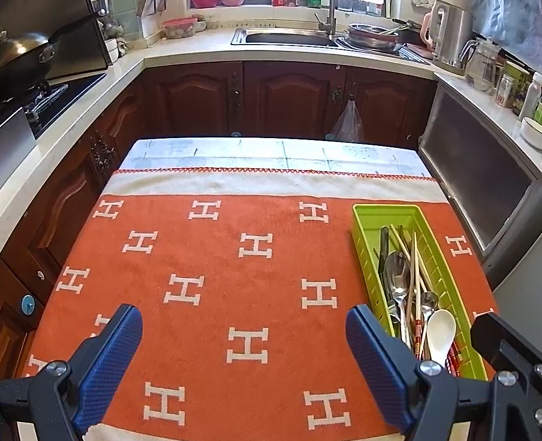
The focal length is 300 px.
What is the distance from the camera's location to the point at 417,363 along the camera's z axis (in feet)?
0.26

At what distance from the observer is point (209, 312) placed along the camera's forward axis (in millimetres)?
349

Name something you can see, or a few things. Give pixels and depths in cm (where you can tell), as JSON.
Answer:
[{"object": "cloth", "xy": [203, 281], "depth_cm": 38.1}, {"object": "wok", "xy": [15, 53], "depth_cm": 42.7}, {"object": "bowl", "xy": [535, 131]}, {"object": "sink", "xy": [281, 36], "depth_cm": 112.3}]

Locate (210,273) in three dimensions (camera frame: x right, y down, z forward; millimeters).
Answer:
(-81, 71, 389)

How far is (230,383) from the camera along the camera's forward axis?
289 mm

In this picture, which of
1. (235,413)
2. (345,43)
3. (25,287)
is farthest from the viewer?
(345,43)

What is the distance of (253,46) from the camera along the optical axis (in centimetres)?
91.7

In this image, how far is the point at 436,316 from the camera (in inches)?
12.92

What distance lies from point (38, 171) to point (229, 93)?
2.424ft

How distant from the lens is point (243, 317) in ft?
1.14

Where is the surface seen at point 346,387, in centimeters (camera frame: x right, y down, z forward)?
(8.9, 18.6, 28.9)

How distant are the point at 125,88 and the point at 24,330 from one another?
0.73 m

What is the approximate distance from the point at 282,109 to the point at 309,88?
0.13 m

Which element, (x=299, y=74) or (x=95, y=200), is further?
(x=299, y=74)

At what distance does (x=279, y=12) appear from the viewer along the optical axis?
123.6cm

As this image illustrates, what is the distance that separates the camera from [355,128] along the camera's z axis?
1073mm

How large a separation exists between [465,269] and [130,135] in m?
0.95

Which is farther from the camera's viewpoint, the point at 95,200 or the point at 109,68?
the point at 109,68
